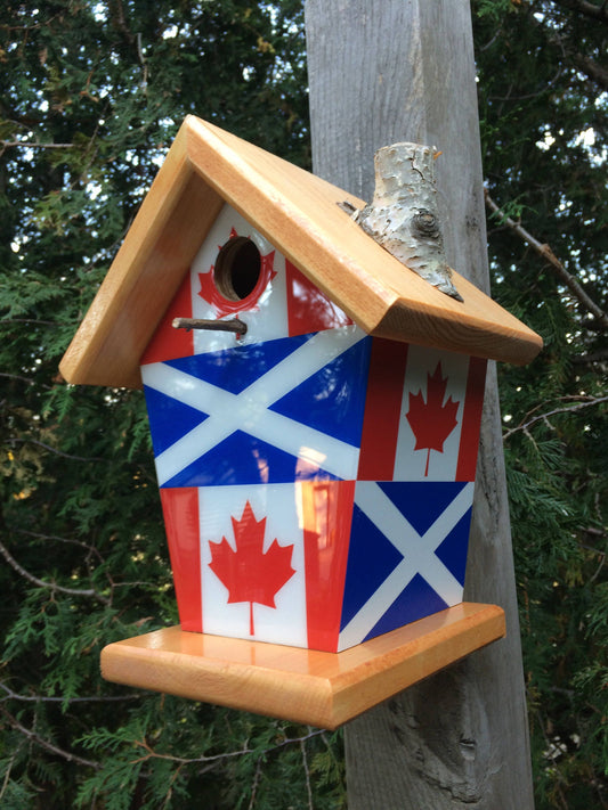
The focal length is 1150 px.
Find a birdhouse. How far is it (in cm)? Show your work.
Location: (293, 403)
Opposite edges: (193, 116), (375, 636)
Size in pixels = sqrt((375 - 193)^2 + (636 - 116)^2) = 551 px
Actual size: about 25.4 cm
Distance from the camera = focal length * actual size / size in pixels = 1150 * 25.4 / 551 = 53.0 cm
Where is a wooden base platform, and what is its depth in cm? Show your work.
Location: (300, 668)
Opposite edges: (105, 678), (502, 633)
Size in pixels = sqrt((502 - 105)^2 + (678 - 633)^2) = 400 px
Actual size: about 17.0 cm
Distance from the camera = focal length * actual size / size in pixels = 1150 * 17.0 / 400 = 48.9 cm
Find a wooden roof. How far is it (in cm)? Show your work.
Location: (297, 236)
Opposite edges: (126, 243), (540, 338)
Size in pixels = sqrt((540 - 126)^2 + (338 - 243)^2) = 425 px
Actual size: about 19.1 cm
Distance from the camera = focal length * actual size / size in pixels = 1150 * 19.1 / 425 = 51.7 cm
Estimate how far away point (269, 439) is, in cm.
52.1
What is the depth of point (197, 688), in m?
0.49
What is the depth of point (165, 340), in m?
0.58
